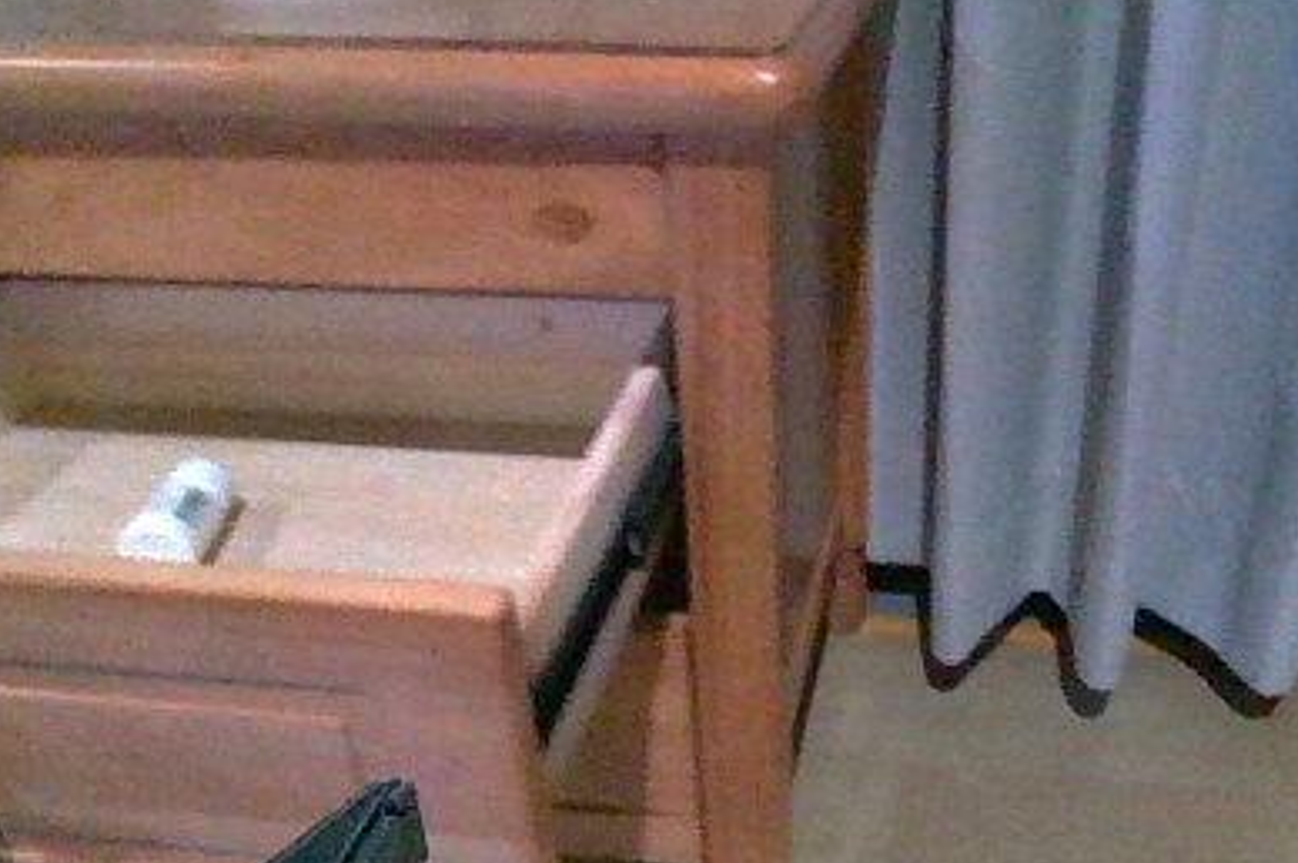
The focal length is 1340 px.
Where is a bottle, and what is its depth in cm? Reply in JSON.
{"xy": [178, 510], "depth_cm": 52.0}
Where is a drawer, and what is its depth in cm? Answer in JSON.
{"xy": [178, 680], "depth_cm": 37.7}
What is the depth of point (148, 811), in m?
0.41
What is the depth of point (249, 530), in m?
0.56
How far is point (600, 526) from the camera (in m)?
0.45
